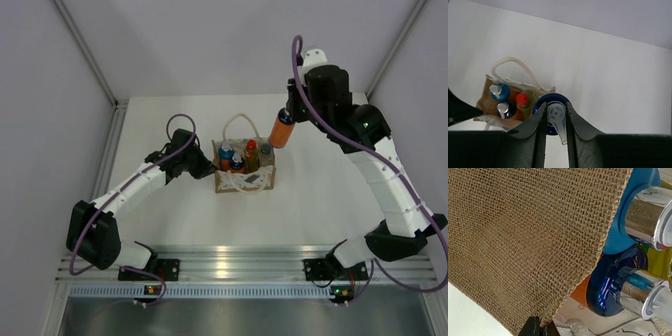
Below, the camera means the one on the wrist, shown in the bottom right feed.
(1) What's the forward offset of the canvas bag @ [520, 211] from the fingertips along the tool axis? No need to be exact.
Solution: 4 centimetres
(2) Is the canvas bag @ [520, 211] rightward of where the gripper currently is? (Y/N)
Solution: N
